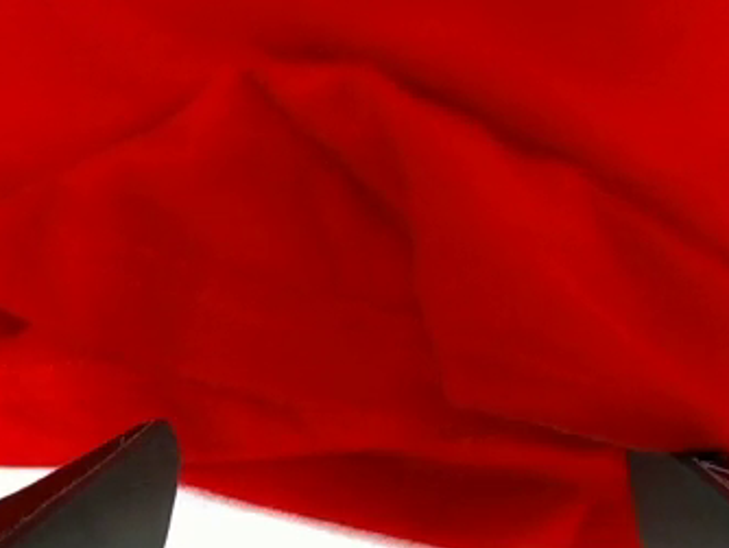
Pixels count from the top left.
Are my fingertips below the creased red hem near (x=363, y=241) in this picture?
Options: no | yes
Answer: yes
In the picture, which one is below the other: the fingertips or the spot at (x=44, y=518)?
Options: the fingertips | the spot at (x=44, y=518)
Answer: the spot at (x=44, y=518)
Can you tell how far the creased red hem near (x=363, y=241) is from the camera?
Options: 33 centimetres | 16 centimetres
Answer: 16 centimetres
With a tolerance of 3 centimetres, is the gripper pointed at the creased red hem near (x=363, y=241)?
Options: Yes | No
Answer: Yes
